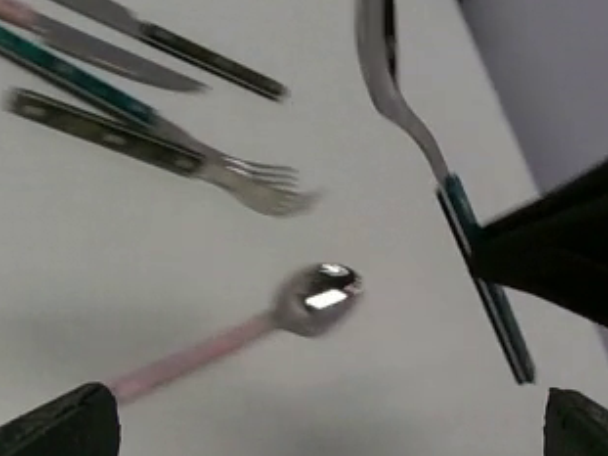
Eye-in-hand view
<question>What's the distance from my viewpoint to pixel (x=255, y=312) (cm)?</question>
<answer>46.9</answer>
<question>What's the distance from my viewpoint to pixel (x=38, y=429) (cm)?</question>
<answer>11.7</answer>
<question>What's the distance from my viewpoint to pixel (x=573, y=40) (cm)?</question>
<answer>88.0</answer>
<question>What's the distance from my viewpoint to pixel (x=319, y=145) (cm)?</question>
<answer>59.2</answer>
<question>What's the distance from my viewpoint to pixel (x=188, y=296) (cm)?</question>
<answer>44.1</answer>
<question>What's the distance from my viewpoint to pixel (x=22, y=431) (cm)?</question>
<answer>11.6</answer>
